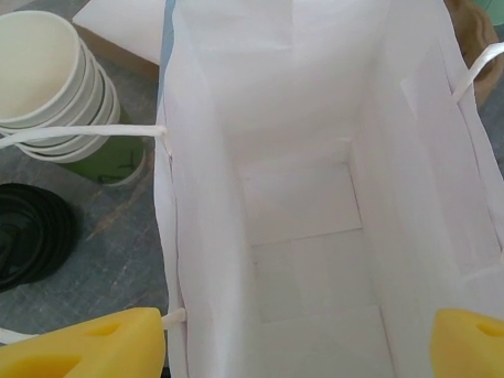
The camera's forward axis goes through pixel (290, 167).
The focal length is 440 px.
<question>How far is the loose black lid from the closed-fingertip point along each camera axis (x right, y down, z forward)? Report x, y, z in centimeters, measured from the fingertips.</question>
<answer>(-25.0, 2.3, 28.2)</answer>
